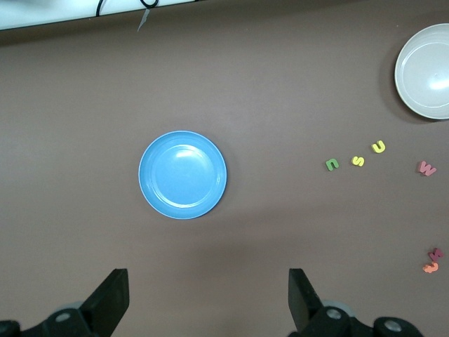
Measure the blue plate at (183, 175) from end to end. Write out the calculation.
Actual size: about 19.7 cm
Edge pixels: (182, 130), (182, 218)
Size in the image = 218 - 130 = 88 px
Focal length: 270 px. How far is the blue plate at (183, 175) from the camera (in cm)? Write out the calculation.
Depth = focal length * actual size / size in the image = 270 * 19.7 / 88 = 60.4 cm
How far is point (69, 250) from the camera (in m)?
0.652
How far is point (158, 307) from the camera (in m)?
0.649
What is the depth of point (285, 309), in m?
0.633
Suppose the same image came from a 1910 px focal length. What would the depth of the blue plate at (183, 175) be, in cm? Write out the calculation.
Depth = focal length * actual size / size in the image = 1910 * 19.7 / 88 = 427.6 cm
